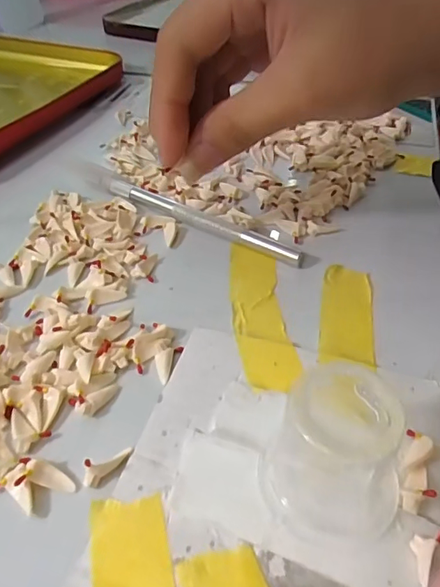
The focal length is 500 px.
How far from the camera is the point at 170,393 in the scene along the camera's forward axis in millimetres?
171

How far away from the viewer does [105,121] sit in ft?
1.064

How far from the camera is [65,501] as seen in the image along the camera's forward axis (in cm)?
14.7

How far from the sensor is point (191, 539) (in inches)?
5.32

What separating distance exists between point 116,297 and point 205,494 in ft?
0.297

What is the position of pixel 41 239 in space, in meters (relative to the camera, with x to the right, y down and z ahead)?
(-0.082, -0.025, 0.228)

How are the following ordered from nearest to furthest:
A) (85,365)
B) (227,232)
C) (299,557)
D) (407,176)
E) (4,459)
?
1. (299,557)
2. (4,459)
3. (85,365)
4. (227,232)
5. (407,176)

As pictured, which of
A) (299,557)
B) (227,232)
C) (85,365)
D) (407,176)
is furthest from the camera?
(407,176)

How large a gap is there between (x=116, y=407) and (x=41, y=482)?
3.2cm

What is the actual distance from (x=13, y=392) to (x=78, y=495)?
0.144 feet

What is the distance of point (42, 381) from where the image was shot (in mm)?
172

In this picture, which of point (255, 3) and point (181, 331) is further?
point (181, 331)

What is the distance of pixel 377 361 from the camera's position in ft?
0.588

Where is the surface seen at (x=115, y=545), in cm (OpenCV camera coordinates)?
(-2.8, 6.6, 13.6)

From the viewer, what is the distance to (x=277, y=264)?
0.218 metres

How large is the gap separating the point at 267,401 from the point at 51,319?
89mm

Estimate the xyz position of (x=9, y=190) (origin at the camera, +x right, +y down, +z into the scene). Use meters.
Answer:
(-0.115, -0.056, 0.270)

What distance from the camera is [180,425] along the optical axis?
0.526 feet

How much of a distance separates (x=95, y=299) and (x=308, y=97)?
112 millimetres

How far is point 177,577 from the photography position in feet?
0.423

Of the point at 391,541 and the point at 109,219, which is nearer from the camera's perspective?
the point at 391,541

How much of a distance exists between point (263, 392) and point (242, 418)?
1.2 centimetres

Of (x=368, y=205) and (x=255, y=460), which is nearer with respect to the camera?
(x=255, y=460)
